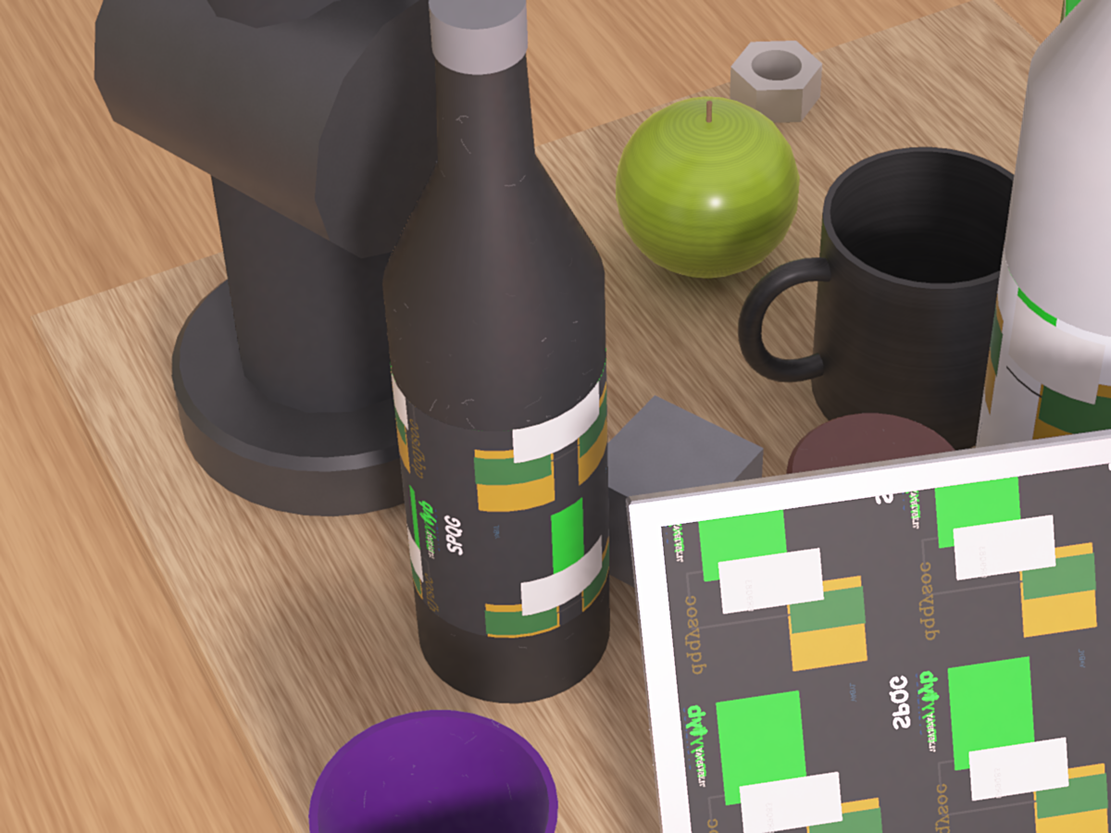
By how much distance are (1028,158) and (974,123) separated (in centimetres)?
35.1

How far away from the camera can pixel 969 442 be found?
3.358 feet

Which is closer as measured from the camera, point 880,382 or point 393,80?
point 393,80

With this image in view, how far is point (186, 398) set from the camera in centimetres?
101.1

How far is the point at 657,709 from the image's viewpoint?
0.785m

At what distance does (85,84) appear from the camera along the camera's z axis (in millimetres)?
2315

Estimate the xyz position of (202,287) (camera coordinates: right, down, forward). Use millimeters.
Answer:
(-161, -59, 1110)

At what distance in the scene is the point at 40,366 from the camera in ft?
6.703

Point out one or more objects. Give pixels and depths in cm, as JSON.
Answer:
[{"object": "nut", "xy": [777, 80], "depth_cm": 120.3}, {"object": "mug", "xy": [891, 318], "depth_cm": 97.2}]

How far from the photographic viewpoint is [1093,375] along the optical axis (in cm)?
86.3

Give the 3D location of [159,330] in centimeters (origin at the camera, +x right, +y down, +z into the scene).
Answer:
(-17.7, -3.8, 109.0)

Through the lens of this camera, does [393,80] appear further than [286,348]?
No

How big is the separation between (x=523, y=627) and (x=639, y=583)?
0.456 feet

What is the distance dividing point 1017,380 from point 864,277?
3.89 inches

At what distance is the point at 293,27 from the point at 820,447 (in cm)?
24.0

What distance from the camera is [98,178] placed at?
2.216 metres

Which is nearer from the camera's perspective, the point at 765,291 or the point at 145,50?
the point at 145,50

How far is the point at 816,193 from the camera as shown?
45.07 inches
